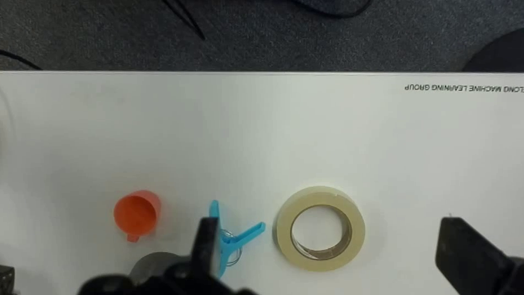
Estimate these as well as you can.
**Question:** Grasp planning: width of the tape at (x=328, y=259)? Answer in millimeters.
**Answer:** around 117 millimeters

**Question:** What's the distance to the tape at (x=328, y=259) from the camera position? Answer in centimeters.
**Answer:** around 55.9 centimeters

